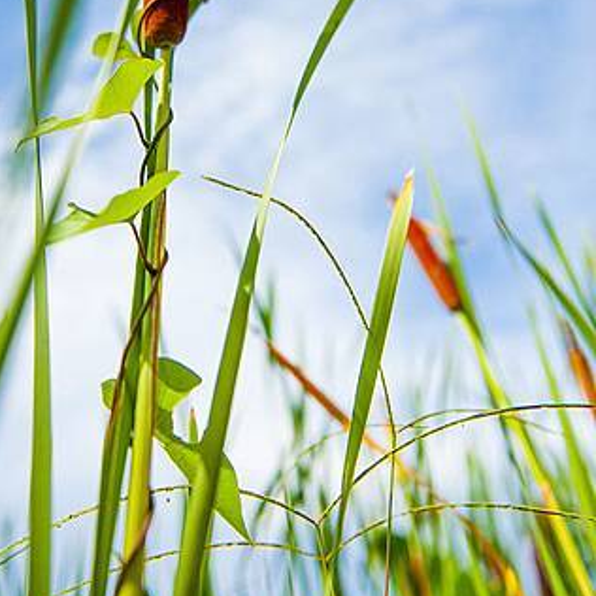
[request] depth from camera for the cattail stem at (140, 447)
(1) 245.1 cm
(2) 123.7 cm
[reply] (2)
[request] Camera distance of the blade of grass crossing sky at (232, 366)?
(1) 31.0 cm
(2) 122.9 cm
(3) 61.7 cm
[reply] (2)
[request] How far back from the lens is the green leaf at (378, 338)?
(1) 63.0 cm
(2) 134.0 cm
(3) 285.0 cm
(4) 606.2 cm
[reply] (2)
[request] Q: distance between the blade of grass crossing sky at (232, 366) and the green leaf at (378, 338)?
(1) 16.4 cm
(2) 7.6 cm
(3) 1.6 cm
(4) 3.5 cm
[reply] (1)
